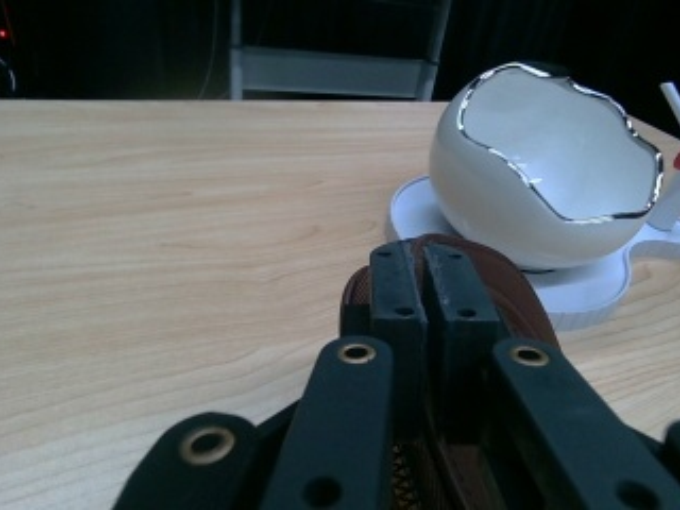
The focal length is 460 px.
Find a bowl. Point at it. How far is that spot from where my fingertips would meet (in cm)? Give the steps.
Where the fingertips would meet: at (409, 285), depth ≈ 11.4 cm
Bowl: at (547, 171), depth ≈ 33.7 cm
Ahead = object depth - fingertip depth = 33.7 - 11.4 = 22.3 cm
Right of the fingertips ≈ 12.0 cm
Down from the fingertips ≈ -6.9 cm
Straight-line distance = sqrt(ahead^2 + right^2 + down^2) = sqrt(22.3^2 + 12.0^2 + (-6.9)^2) = 26.2 cm
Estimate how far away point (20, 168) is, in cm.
31.4
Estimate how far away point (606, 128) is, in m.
0.304
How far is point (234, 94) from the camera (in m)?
1.610
